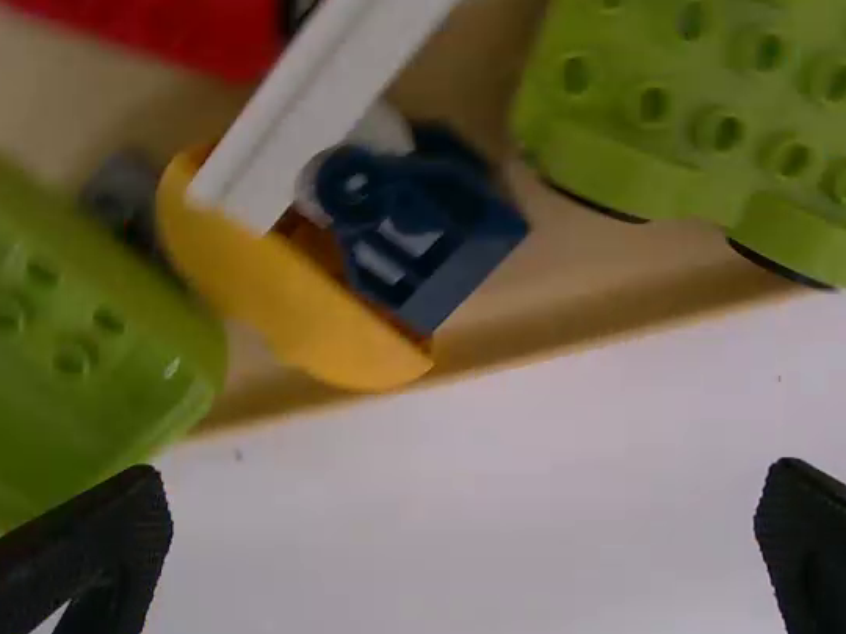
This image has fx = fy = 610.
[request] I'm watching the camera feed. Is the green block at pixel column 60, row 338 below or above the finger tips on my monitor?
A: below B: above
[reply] B
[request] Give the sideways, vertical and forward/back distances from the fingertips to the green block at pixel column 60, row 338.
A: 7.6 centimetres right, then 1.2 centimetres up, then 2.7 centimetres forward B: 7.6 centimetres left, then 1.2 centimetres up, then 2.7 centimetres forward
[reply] B
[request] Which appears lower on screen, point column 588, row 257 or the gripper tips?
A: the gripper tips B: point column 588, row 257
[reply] A
